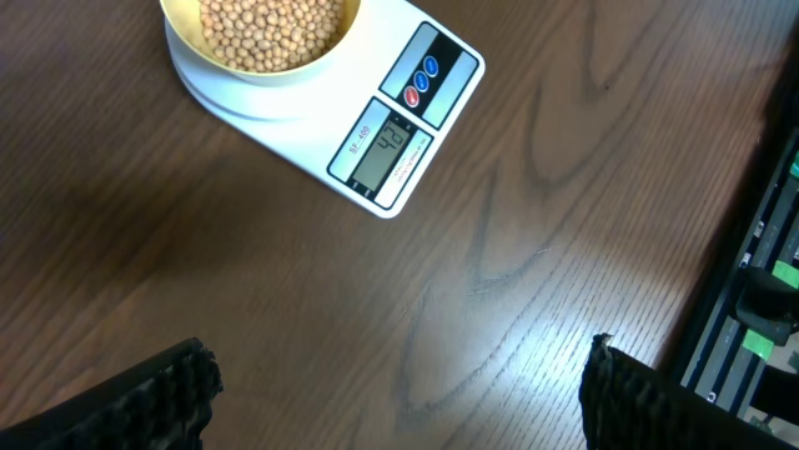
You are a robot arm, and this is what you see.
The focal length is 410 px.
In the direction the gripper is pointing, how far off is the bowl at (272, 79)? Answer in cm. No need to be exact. Roughly 19 centimeters.
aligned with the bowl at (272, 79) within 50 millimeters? no
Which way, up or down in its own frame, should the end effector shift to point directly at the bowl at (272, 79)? Move up.
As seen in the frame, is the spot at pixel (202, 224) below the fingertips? No.
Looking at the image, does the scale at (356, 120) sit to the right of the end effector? no
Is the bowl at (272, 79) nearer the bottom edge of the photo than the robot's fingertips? No.
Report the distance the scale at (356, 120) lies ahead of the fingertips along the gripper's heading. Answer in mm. Something like 231 millimeters.
